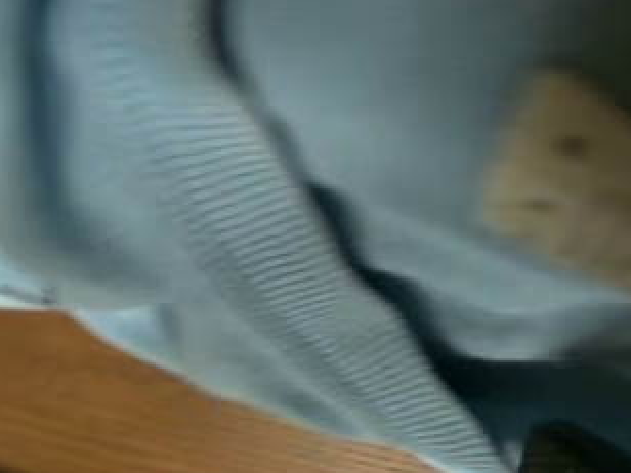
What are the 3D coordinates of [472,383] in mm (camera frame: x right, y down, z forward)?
(23, 22, 105)

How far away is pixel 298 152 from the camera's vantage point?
8.7cm

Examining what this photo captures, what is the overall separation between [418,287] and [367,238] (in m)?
0.011

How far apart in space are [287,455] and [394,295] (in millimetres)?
130

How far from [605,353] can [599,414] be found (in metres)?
0.010

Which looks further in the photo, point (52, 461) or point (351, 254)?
point (52, 461)

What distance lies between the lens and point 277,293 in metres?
0.097

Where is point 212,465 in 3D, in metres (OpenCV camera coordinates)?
(-0.036, 0.078, 0.227)

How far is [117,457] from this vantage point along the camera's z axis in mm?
241

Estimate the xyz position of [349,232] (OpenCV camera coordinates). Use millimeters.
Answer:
(4, -1, 92)

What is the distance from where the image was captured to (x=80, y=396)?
22.4cm

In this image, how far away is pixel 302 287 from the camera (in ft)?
0.316

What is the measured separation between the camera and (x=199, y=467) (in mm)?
230

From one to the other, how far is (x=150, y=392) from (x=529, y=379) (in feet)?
0.462

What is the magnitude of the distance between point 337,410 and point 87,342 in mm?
122

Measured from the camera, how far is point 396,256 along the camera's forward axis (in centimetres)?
9.3

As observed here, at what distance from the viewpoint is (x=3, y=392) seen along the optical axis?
23.6cm

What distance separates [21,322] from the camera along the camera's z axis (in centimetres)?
20.8
